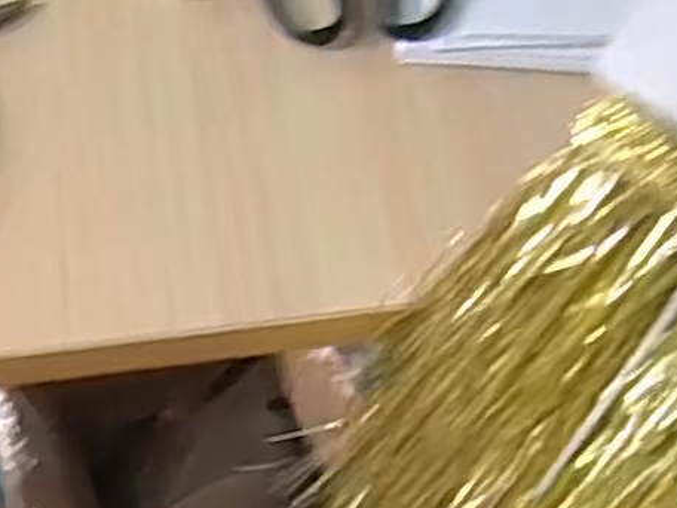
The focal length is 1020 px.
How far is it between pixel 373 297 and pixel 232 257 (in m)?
0.053

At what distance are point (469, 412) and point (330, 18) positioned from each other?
7.32 inches

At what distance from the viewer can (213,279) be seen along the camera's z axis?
36.6 centimetres

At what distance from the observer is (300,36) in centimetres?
41.4

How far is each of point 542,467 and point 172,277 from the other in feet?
0.477

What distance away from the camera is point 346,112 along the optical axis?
39.9cm

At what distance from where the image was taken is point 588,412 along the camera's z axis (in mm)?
285

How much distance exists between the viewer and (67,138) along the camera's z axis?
0.386 metres

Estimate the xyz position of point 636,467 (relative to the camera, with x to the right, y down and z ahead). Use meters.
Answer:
(0.079, 0.056, 0.284)

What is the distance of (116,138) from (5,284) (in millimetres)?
71

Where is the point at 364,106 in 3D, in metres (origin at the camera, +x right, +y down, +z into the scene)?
(0.010, -0.059, 0.401)

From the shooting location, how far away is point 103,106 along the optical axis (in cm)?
39.4

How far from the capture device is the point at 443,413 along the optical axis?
1.008ft

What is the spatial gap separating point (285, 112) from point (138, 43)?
7.0 centimetres

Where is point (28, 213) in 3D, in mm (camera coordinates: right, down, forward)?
(-115, -15, 371)

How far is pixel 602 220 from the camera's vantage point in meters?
0.265

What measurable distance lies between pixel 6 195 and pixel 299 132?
0.373 ft

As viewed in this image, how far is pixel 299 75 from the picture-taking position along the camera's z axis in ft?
1.329
